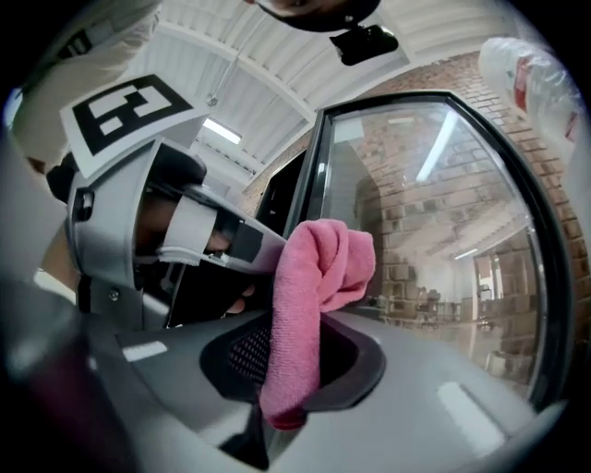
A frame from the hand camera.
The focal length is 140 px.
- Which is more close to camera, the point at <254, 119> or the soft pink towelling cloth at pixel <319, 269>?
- the soft pink towelling cloth at pixel <319, 269>
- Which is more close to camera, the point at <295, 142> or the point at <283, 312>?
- the point at <283, 312>
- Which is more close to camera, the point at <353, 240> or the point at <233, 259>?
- the point at <233, 259>
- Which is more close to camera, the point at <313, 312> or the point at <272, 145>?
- the point at <313, 312>
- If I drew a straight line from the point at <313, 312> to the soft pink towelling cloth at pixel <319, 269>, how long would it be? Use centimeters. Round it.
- 3 cm
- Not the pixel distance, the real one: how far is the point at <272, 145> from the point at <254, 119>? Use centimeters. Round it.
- 58 cm
